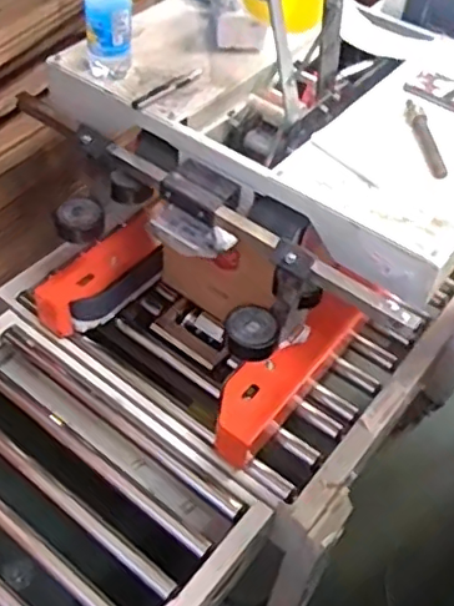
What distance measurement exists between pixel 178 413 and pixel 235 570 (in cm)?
29.1

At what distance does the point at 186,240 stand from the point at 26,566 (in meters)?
0.859

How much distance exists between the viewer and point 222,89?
104.9 centimetres

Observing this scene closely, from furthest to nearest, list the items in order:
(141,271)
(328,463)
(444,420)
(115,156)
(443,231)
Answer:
1. (444,420)
2. (141,271)
3. (328,463)
4. (115,156)
5. (443,231)

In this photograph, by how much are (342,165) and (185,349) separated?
0.481m

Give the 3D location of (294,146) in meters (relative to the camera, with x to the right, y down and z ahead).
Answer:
(0.098, -0.227, 1.006)

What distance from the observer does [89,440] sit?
1.190 m

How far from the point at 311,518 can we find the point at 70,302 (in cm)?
51.8

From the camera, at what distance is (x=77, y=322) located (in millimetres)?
1200

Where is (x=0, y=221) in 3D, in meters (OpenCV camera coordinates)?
(-0.472, -0.170, 1.441)

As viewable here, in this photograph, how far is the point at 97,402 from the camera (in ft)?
3.919

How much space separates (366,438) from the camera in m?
1.136

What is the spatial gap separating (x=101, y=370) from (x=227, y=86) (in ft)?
1.775

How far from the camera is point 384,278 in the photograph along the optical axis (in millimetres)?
891

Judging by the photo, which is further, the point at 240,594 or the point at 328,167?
the point at 240,594

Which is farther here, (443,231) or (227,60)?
(227,60)

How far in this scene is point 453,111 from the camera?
1033 millimetres

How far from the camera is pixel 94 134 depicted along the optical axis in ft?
3.384

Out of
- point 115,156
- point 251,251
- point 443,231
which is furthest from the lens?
point 251,251

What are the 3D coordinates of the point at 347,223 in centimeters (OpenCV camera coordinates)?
(15.4, -10.2, 89.7)

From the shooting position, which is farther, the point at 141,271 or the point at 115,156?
the point at 141,271

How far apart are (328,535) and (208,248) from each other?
47.3 centimetres

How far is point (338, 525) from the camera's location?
108.5cm
